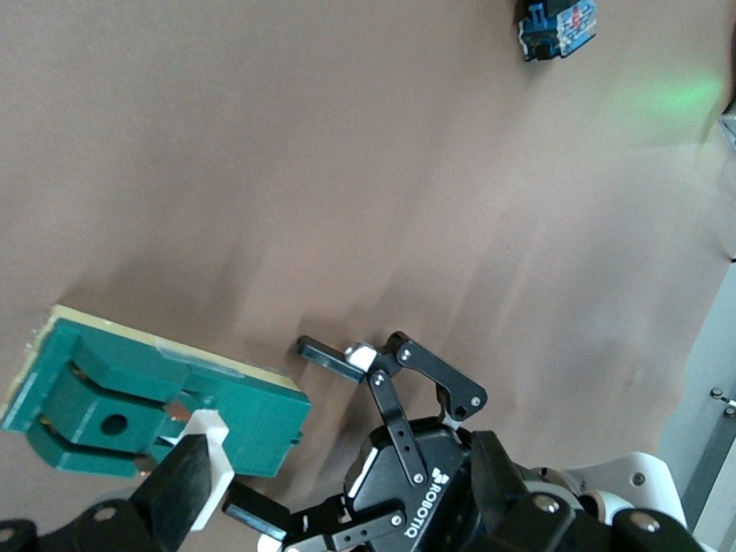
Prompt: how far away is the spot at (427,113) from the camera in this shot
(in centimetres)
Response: 25.6 centimetres or so.

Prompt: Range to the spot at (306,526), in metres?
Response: Maybe 0.246 metres.

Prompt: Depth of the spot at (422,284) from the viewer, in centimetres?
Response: Somewhere near 28.7 centimetres.

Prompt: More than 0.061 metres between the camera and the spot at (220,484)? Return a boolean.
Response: true

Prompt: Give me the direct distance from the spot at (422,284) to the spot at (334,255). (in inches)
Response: Somewhere around 2.7 inches.

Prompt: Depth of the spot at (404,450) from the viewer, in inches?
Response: The spot at (404,450) sits about 9.2 inches away.

